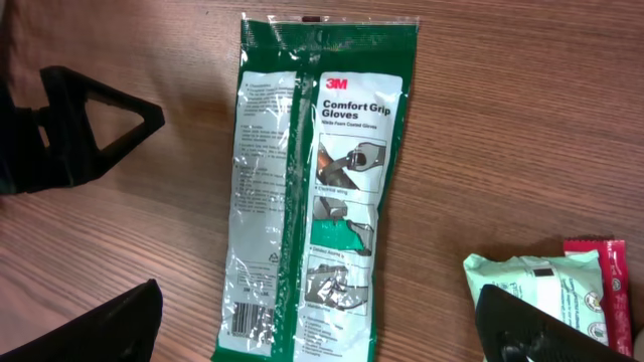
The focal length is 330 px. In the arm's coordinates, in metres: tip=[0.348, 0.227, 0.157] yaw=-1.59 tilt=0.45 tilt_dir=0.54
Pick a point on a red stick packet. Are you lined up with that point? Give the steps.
Red stick packet: pixel (611, 247)
Where the gripper would land: (370, 219)
Error right in the image ≈ 0.154 m
Error up in the image ≈ -0.014 m
Image right, in the arm's axes = (cos(yaw), sin(yaw)) = (cos(-1.59), sin(-1.59)) = (-0.019, -1.000)
Image up, in the arm's axes = (-sin(yaw), cos(yaw)) = (1.000, -0.019)
Move = error right * image right + error up * image up = 0.154 * (-0.019, -1.000) + (-0.014) * (1.000, -0.019) = (-0.017, -0.154) m
Target = tip + move = (0.348, 0.227) + (-0.017, -0.154) = (0.331, 0.073) m
Distance to move = sqrt((-0.017)^2 + (-0.154)^2) = 0.155 m
Lined up (within 0.02 m)? 0.155 >= 0.02, so no
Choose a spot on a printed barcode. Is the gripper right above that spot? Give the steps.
Printed barcode: pixel (252, 316)
Where the gripper would land: (370, 219)
Error right in the image ≈ -0.098 m
Error up in the image ≈ -0.090 m
Image right, in the arm's axes = (cos(yaw), sin(yaw)) = (cos(-1.59), sin(-1.59)) = (-0.019, -1.000)
Image up, in the arm's axes = (-sin(yaw), cos(yaw)) = (1.000, -0.019)
Move = error right * image right + error up * image up = -0.098 * (-0.019, -1.000) + (-0.090) * (1.000, -0.019) = (-0.088, 0.100) m
Target = tip + move = (0.348, 0.227) + (-0.088, 0.100) = (0.260, 0.327) m
Distance to move = sqrt((-0.088)^2 + 0.100^2) = 0.133 m
Lined up (within 0.02 m)? 0.133 >= 0.02, so no
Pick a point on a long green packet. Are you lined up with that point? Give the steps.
Long green packet: pixel (327, 65)
Where the gripper would land: (370, 219)
Error right in the image ≈ -0.034 m
Error up in the image ≈ 0.113 m
Image right, in the arm's axes = (cos(yaw), sin(yaw)) = (cos(-1.59), sin(-1.59)) = (-0.019, -1.000)
Image up, in the arm's axes = (-sin(yaw), cos(yaw)) = (1.000, -0.019)
Move = error right * image right + error up * image up = -0.034 * (-0.019, -1.000) + 0.113 * (1.000, -0.019) = (0.114, 0.032) m
Target = tip + move = (0.348, 0.227) + (0.114, 0.032) = (0.462, 0.259) m
Distance to move = sqrt(0.114^2 + 0.032^2) = 0.118 m
Lined up (within 0.02 m)? 0.118 >= 0.02, so no
